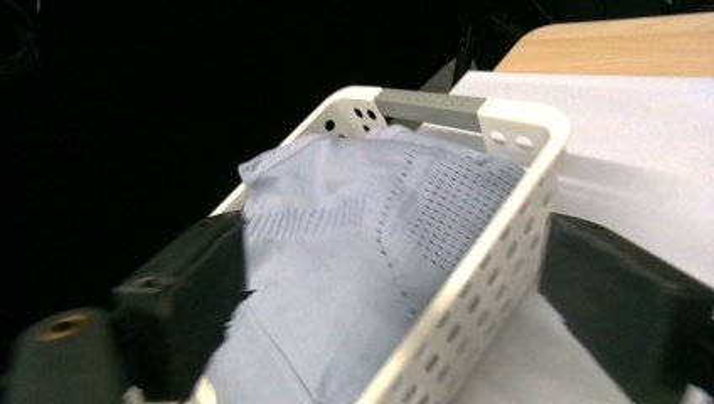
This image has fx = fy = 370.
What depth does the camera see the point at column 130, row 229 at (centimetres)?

Measured from the camera, the point at column 130, row 229 is 84.9 cm away.

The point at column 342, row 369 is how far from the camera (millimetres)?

From the viewpoint of this photo, the point at column 342, row 369 is 145 mm away.

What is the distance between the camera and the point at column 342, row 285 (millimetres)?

Seen from the camera, the point at column 342, row 285 lies at a depth of 174 mm.

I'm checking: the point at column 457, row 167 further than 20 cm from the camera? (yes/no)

No

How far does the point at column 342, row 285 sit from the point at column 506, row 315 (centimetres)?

The distance from the point at column 506, row 315 to the point at column 342, row 285 is 7.9 cm.

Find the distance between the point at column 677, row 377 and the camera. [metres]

In camera coordinates, the point at column 677, row 377 has a depth of 0.061 m.

